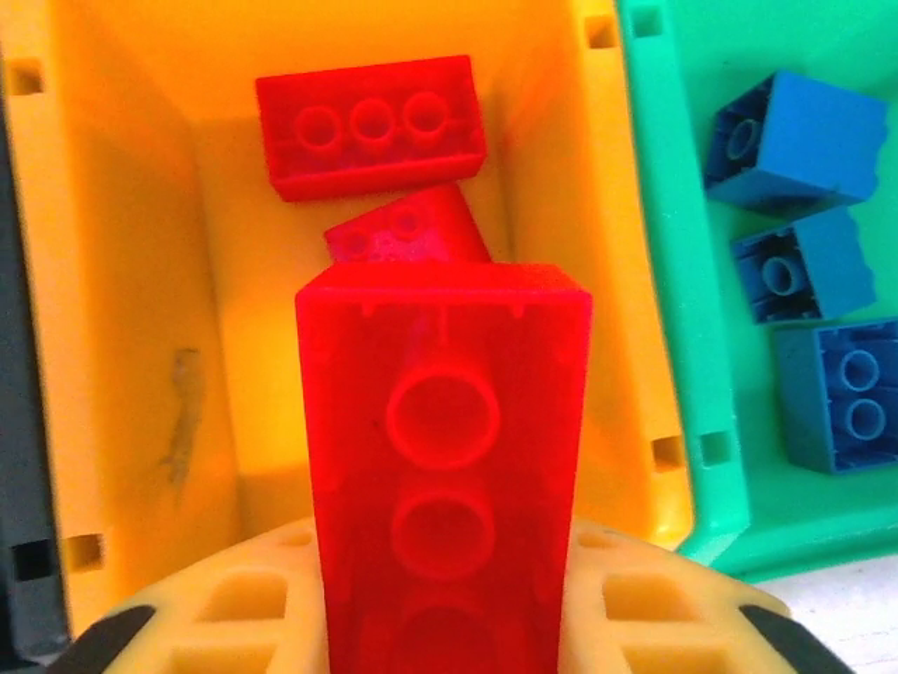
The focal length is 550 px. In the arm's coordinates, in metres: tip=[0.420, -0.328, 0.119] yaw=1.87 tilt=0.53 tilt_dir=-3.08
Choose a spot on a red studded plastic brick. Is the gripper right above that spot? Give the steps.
Red studded plastic brick: at (387, 127)
Spot straight below the gripper: (445, 547)
Gap right in the image: about -0.007 m
Gap up in the image: about 0.100 m
Image right, in the arm's axes = (cos(yaw), sin(yaw)) = (cos(1.87), sin(1.87)) = (-0.295, 0.956)
Image up, in the arm's axes = (-sin(yaw), cos(yaw)) = (-0.956, -0.295)
Move = gap right * image right + gap up * image up = -0.007 * (-0.295, 0.956) + 0.100 * (-0.956, -0.295) = (-0.094, -0.036) m
Goal = tip + move = (0.420, -0.328) + (-0.094, -0.036) = (0.326, -0.364) m
Length of the move = sqrt((-0.094)^2 + (-0.036)^2) = 0.101 m
Lined up (within 0.02 m)? 0.101 >= 0.02, so no
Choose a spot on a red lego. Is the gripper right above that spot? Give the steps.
Red lego: at (428, 225)
Spot straight below the gripper: (445, 547)
Gap right in the image: about 0.006 m (measured in the arm's xy plane; from this camera angle, the point appears left of the landing spot)
Gap up in the image: about 0.073 m
Image right, in the arm's axes = (cos(yaw), sin(yaw)) = (cos(1.87), sin(1.87)) = (-0.295, 0.956)
Image up, in the arm's axes = (-sin(yaw), cos(yaw)) = (-0.956, -0.295)
Move = gap right * image right + gap up * image up = 0.006 * (-0.295, 0.956) + 0.073 * (-0.956, -0.295) = (-0.072, -0.016) m
Goal = tip + move = (0.420, -0.328) + (-0.072, -0.016) = (0.348, -0.344) m
Length of the move = sqrt((-0.072)^2 + (-0.016)^2) = 0.074 m
Lined up (within 0.02 m)? 0.074 >= 0.02, so no
